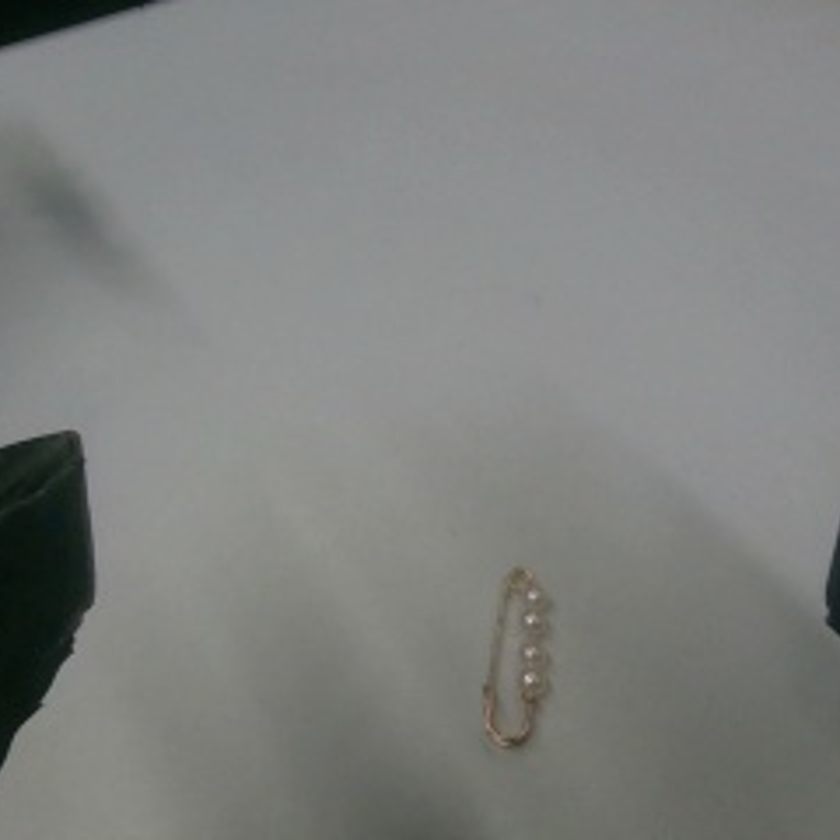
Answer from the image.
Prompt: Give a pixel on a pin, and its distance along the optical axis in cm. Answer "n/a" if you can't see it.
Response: (516, 680), 15.3 cm

